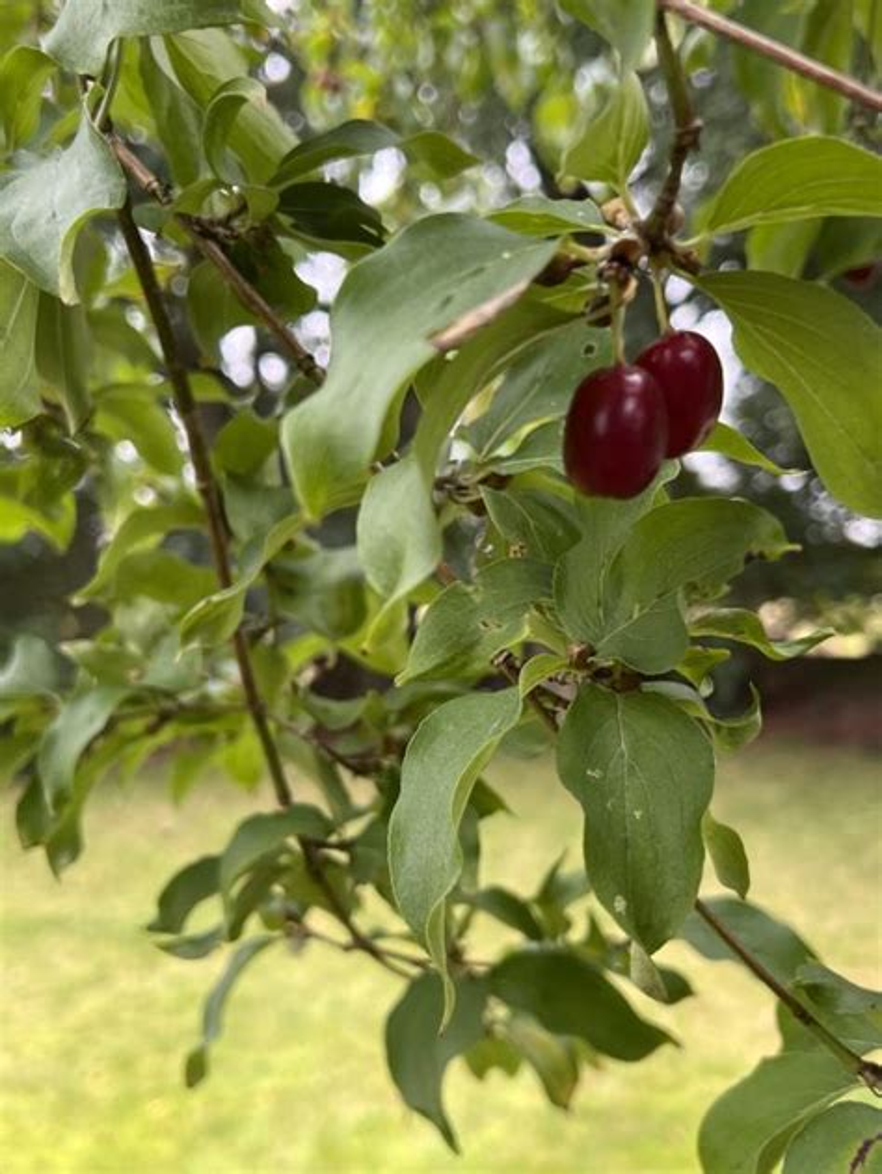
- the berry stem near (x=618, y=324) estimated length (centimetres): 1.0
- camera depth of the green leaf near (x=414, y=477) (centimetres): 21.6
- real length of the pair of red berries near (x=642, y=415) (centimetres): 2.4
